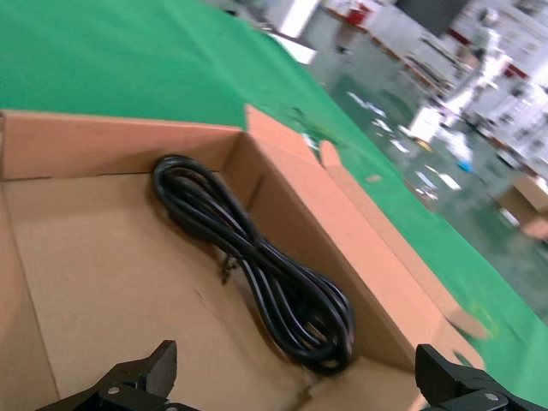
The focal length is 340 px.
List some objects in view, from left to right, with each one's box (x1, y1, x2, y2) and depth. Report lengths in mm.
open cardboard box: [0, 108, 483, 411], 194 mm
black coiled cable: [152, 155, 354, 375], 229 mm
brown cardboard box: [497, 175, 548, 239], 3276 mm

